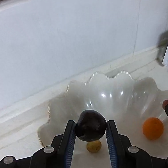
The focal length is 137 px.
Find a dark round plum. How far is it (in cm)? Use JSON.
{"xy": [91, 129], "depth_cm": 11.0}
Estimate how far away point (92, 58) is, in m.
0.313
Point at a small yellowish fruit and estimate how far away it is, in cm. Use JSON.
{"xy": [93, 146], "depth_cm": 22.6}
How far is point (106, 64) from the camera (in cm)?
35.3
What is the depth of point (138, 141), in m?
0.250
